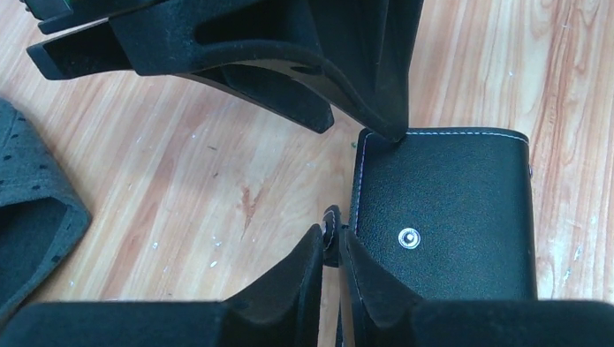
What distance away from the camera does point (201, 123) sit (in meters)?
0.244

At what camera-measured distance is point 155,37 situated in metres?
0.070

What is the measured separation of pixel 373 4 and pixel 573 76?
0.428 feet

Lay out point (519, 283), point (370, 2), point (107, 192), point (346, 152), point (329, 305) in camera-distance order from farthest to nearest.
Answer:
1. point (107, 192)
2. point (346, 152)
3. point (329, 305)
4. point (519, 283)
5. point (370, 2)

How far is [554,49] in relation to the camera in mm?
191

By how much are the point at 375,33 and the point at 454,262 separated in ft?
0.299

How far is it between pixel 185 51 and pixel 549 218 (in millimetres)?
165

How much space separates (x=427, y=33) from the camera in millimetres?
219

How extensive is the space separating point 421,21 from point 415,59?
27 mm

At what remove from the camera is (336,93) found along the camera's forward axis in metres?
0.122

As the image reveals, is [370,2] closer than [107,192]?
Yes

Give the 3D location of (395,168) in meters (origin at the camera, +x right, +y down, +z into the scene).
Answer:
(0.039, -0.002, 0.166)

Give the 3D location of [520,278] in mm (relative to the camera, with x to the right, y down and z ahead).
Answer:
(82, 40, 140)

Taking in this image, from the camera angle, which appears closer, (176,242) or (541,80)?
(541,80)

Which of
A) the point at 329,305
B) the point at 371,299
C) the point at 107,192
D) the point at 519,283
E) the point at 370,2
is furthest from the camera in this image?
the point at 107,192

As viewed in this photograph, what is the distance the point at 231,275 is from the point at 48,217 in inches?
5.38

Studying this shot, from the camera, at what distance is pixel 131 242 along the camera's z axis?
227mm

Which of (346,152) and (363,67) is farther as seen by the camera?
(346,152)

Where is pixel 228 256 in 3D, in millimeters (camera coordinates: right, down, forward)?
(-41, 44, 204)

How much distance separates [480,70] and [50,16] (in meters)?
0.187

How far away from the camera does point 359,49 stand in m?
0.126

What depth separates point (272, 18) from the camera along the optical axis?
3.58 inches

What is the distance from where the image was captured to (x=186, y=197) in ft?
0.743
